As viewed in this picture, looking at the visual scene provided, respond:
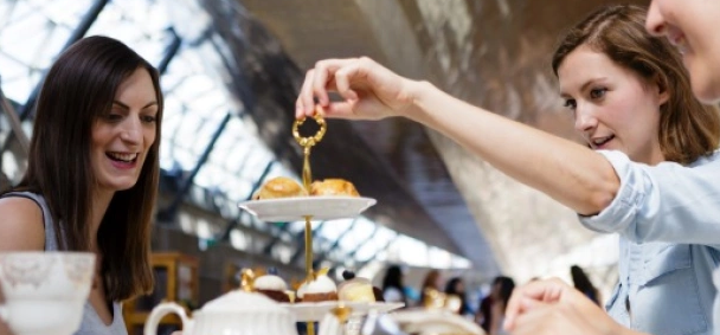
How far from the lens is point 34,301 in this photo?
1086 mm

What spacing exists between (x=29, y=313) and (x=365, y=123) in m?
9.55

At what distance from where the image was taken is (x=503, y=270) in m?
21.3

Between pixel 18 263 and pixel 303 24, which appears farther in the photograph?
pixel 303 24

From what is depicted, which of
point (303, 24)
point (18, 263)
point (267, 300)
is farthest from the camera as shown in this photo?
point (303, 24)

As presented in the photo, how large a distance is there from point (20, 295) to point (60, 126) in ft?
5.04

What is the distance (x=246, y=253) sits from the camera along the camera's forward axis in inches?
756

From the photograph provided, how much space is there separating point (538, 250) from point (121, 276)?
656 inches

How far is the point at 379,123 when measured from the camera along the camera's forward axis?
10.6 m

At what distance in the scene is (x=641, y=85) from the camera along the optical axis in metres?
2.35

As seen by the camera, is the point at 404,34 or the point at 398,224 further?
the point at 398,224

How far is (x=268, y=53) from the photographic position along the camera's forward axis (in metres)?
9.60

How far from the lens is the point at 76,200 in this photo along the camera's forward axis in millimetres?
2470

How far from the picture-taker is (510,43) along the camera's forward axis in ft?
27.5

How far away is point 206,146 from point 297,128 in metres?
16.7

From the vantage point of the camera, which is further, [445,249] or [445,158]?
[445,249]

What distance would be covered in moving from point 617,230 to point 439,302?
1.37 ft

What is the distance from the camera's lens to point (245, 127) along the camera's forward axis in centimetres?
1607

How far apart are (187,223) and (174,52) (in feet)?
12.1

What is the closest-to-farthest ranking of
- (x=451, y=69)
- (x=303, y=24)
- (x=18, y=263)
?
(x=18, y=263)
(x=303, y=24)
(x=451, y=69)

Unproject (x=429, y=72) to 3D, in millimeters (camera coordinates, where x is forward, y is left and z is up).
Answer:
(8247, -557, 761)

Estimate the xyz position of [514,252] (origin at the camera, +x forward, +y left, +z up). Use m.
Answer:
(18.38, -2.78, -1.53)

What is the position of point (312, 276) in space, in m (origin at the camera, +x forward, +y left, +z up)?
(1.76, 0.08, -0.19)
